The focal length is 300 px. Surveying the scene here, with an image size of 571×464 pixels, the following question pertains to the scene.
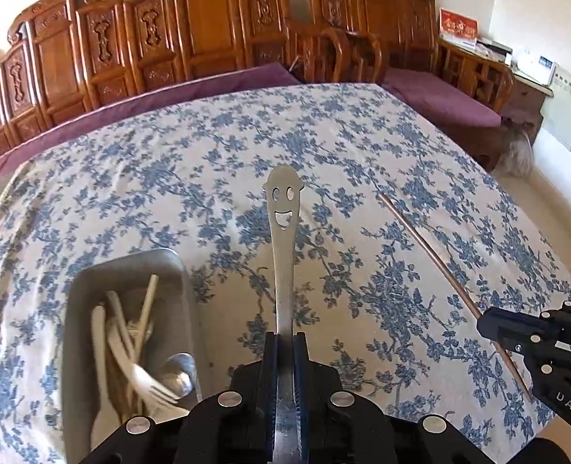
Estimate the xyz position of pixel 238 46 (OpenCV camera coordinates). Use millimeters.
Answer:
(-197, -809, 1091)

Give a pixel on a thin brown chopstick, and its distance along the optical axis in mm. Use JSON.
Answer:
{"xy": [426, 249], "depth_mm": 315}

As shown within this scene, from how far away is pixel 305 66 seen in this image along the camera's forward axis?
3.278ft

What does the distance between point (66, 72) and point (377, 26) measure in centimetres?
144.6

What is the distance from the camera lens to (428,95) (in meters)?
0.941

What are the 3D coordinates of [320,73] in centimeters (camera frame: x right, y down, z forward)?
(11.6, -53.9, 89.3)

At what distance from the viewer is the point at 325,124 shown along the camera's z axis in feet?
1.727

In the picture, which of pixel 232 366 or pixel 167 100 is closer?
pixel 232 366

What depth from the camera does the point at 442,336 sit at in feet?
0.801

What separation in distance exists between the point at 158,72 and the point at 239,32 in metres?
0.383

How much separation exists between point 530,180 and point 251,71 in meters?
1.662

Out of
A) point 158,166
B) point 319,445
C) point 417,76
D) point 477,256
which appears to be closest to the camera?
point 319,445

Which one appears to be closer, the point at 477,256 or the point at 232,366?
the point at 232,366

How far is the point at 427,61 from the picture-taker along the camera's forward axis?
127.1 cm

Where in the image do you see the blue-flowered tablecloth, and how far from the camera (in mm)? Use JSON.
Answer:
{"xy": [383, 143], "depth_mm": 482}

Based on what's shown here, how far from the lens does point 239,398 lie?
75mm

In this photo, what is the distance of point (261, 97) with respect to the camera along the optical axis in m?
0.623

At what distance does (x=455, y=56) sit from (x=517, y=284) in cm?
139.1

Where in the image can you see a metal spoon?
(284, 249)

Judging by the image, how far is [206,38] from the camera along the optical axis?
1.036m
